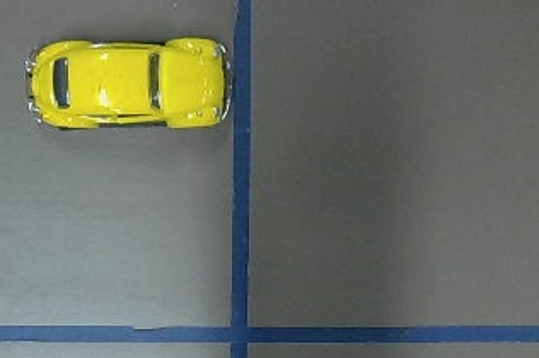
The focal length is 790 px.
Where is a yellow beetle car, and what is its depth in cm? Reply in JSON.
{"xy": [84, 84], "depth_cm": 41.9}
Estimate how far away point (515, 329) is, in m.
0.480
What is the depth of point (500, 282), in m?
0.474
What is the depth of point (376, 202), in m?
0.464
